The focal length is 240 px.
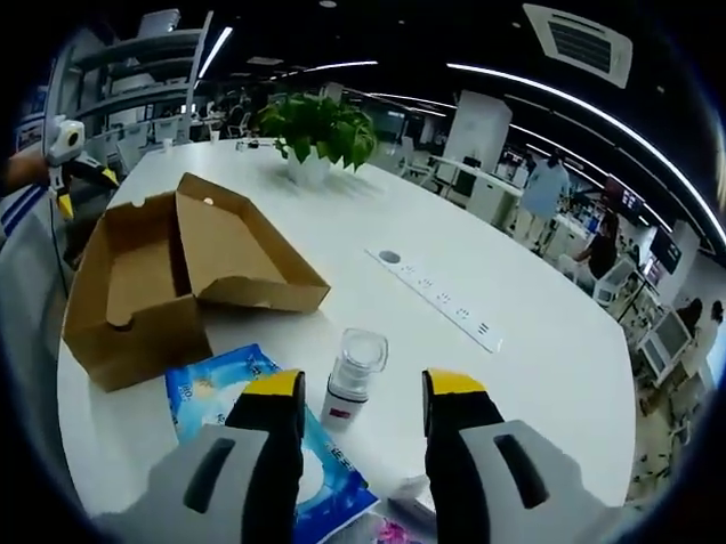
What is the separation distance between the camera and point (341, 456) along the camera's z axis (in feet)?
0.453

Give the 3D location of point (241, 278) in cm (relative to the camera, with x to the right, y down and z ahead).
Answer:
(-9.8, 0.6, 17.8)

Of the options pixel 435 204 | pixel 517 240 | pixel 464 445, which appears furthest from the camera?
pixel 517 240

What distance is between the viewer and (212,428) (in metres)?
0.051

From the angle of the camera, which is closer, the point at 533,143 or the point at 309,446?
the point at 309,446

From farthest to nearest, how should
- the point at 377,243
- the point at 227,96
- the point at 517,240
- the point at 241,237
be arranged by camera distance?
the point at 227,96
the point at 517,240
the point at 377,243
the point at 241,237

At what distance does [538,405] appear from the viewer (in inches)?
8.98

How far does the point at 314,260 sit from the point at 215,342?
212mm

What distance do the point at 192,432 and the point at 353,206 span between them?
0.591m

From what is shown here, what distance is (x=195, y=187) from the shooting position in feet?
1.102

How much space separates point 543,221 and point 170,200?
9.218ft

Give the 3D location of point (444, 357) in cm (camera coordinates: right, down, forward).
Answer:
(10.4, 11.0, 28.2)

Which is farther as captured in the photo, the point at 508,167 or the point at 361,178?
the point at 508,167

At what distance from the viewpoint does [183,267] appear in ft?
0.966

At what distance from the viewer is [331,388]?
140 mm

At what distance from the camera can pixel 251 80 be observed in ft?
13.946

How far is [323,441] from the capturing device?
0.147 m

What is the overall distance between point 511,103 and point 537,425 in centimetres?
613.1

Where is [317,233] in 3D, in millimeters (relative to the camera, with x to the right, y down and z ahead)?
(-89, -77, 467)

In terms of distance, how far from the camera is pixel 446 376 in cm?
9.8

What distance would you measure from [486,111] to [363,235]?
223.43 inches

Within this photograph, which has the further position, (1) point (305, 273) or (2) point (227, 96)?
(2) point (227, 96)

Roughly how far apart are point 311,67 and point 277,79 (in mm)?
923
